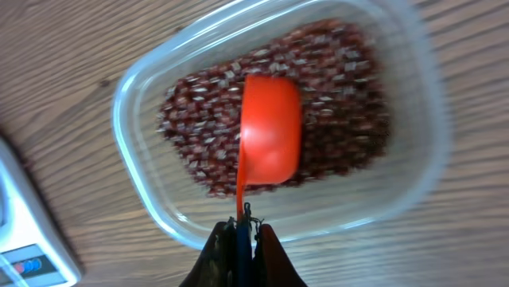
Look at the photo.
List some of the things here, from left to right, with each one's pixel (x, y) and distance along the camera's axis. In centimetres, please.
- white digital scale: [33, 253], 26.8 cm
- clear plastic container: [416, 159], 18.0 cm

